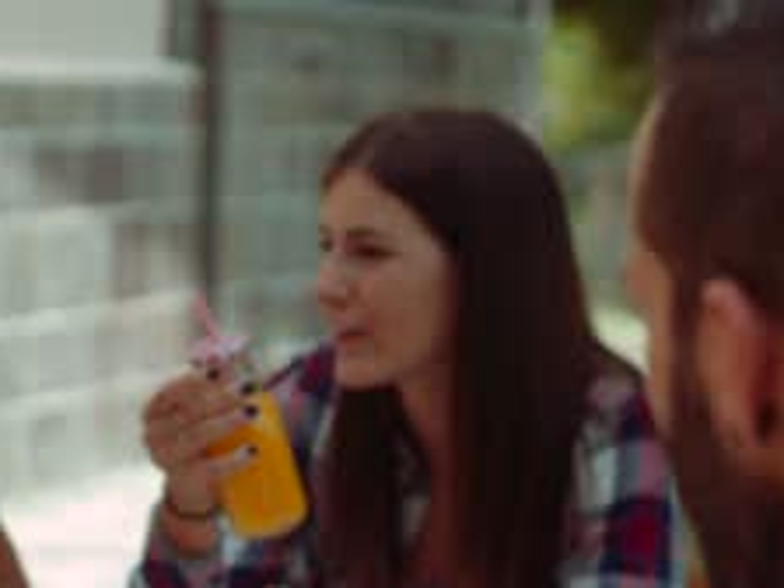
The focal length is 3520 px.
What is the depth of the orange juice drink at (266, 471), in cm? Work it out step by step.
Opposite edges: (248, 394), (290, 532)
True size: about 9.0 cm
Apparent size = sqrt((290 - 248)^2 + (532 - 394)^2) = 144 px
Depth = focal length * true size / apparent size = 3520 * 9.0 / 144 = 220.0 cm
